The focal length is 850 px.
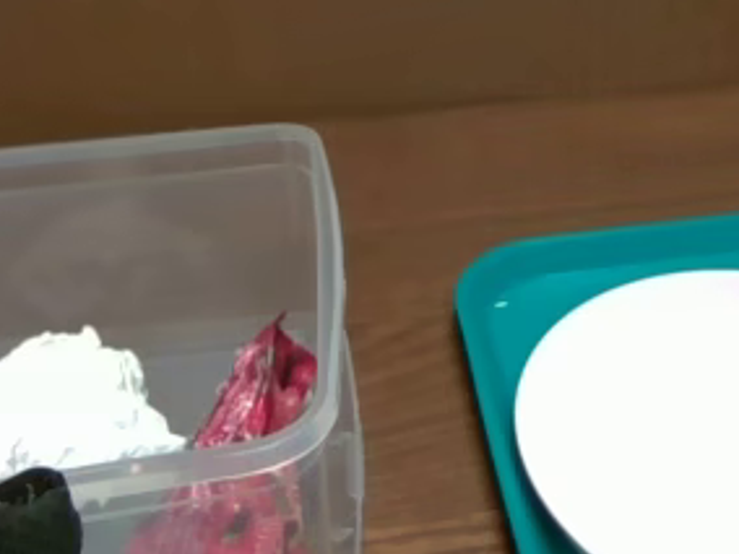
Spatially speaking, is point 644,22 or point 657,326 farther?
point 644,22

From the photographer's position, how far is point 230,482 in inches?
7.67

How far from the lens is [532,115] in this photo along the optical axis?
0.589m

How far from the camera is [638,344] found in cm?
35.5

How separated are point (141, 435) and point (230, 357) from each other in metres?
0.075

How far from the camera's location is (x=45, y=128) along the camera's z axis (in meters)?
0.615

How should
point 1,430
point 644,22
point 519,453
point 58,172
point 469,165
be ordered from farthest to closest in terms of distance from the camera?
point 644,22 > point 469,165 > point 58,172 > point 519,453 > point 1,430

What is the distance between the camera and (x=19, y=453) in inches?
11.57

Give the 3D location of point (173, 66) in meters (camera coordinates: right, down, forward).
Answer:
(-0.132, -0.144, 0.592)

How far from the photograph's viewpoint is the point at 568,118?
0.580 meters

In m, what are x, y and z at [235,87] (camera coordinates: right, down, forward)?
(-0.091, -0.133, 0.601)

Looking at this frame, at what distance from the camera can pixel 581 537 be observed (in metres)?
0.275

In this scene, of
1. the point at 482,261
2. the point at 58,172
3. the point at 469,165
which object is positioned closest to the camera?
the point at 58,172

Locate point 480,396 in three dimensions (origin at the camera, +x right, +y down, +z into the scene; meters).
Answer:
(0.045, 0.047, 0.338)

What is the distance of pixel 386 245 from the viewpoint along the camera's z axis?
1.519ft

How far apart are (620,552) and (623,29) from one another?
41.8 centimetres

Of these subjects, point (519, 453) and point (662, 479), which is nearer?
point (662, 479)

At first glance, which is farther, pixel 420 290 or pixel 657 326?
pixel 420 290

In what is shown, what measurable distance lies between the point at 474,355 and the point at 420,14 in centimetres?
30.2

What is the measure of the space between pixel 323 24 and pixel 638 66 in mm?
230

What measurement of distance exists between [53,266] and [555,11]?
1.231 feet

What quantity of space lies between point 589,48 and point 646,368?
0.318 m

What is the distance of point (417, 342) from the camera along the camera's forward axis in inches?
15.38
